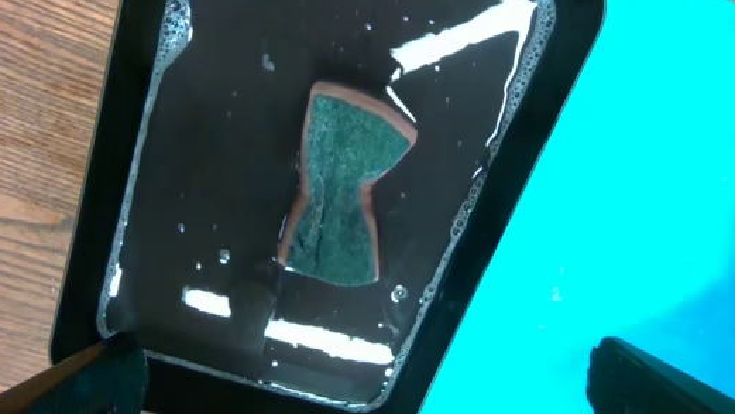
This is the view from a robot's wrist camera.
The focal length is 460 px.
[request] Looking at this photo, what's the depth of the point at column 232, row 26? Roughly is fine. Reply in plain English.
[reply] Looking through the camera, the point at column 232, row 26 is about 0.21 metres away.
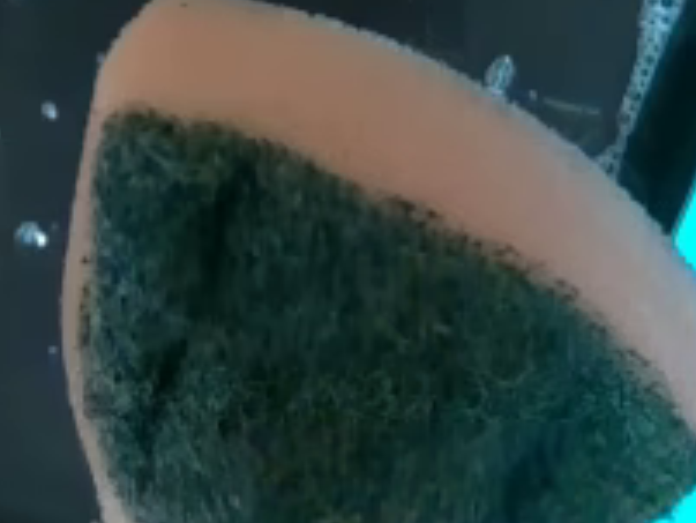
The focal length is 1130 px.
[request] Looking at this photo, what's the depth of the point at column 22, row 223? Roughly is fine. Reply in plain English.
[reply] Looking through the camera, the point at column 22, row 223 is about 0.27 metres away.
